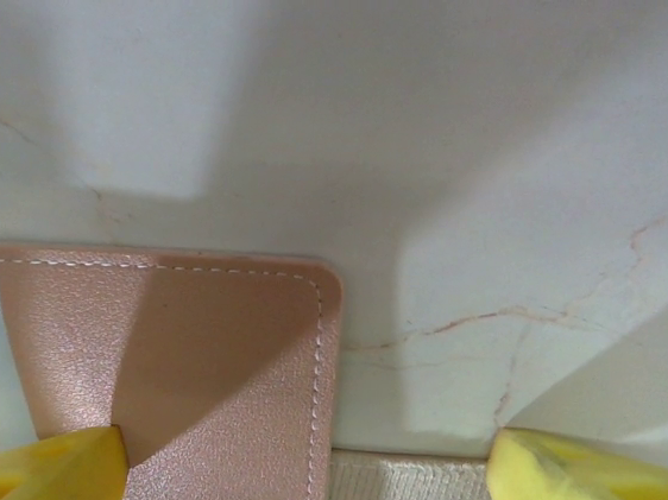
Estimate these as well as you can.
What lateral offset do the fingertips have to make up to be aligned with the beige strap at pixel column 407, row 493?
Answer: 0.020 metres right.
